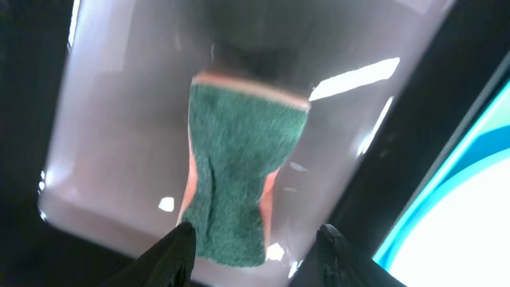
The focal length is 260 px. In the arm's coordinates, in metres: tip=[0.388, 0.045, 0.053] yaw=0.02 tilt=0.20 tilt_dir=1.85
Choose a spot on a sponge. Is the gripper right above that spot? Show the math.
Sponge: pixel (239, 176)
Where the gripper would land: (257, 197)
Error right in the picture ≈ -0.008 m
Error up in the picture ≈ 0.012 m
Picture right, in the arm's axes = (cos(yaw), sin(yaw)) = (cos(0.02), sin(0.02)) = (1.000, 0.020)
Picture up, in the arm's axes = (-sin(yaw), cos(yaw)) = (-0.020, 1.000)
Move = error right × picture right + error up × picture up = -0.008 × (1.000, 0.020) + 0.012 × (-0.020, 1.000) = (-0.008, 0.012) m
Target = tip + move = (0.388, 0.045) + (-0.008, 0.012) = (0.380, 0.057) m
Distance to move = √((-0.008)² + 0.012²) = 0.014 m
Lined up (within 0.02 m)? 0.014 < 0.02, so yes
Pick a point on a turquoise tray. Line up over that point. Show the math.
Turquoise tray: pixel (461, 163)
Where the gripper would land: (257, 197)
Error right in the picture ≈ 0.102 m
Error up in the picture ≈ 0.016 m
Picture right, in the arm's axes = (cos(yaw), sin(yaw)) = (cos(0.02), sin(0.02)) = (1.000, 0.020)
Picture up, in the arm's axes = (-sin(yaw), cos(yaw)) = (-0.020, 1.000)
Move = error right × picture right + error up × picture up = 0.102 × (1.000, 0.020) + 0.016 × (-0.020, 1.000) = (0.102, 0.018) m
Target = tip + move = (0.388, 0.045) + (0.102, 0.018) = (0.490, 0.063) m
Distance to move = √(0.102² + 0.018²) = 0.104 m
Already lined up (within 0.02 m)? 0.104 ≥ 0.02, so no
